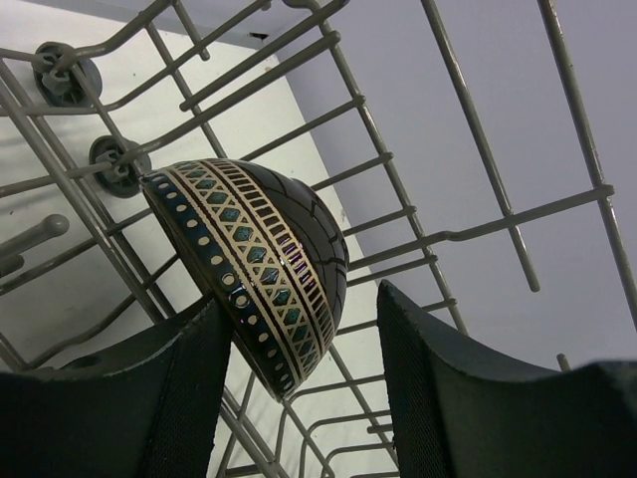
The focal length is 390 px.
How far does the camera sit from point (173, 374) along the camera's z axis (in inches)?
3.42

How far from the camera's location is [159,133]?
0.28 m

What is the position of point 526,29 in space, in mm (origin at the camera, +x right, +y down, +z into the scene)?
(256, -271, 488)

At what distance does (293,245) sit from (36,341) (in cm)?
12.9

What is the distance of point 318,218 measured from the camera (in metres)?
0.15

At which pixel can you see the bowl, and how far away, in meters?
(253,249), 0.123 meters

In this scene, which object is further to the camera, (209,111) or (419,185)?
(419,185)

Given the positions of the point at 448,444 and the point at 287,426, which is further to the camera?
the point at 287,426

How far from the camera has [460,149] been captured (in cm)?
55.9

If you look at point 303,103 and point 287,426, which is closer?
point 287,426

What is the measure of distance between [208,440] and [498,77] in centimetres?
55.6

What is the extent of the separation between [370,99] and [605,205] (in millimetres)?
452

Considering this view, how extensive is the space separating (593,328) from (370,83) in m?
0.51

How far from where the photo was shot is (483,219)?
0.58 m

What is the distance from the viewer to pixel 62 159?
17.6 cm

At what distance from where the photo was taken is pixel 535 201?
21.96 inches

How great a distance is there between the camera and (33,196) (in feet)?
0.61

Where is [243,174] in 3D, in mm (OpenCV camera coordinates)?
(-30, -24, 141)
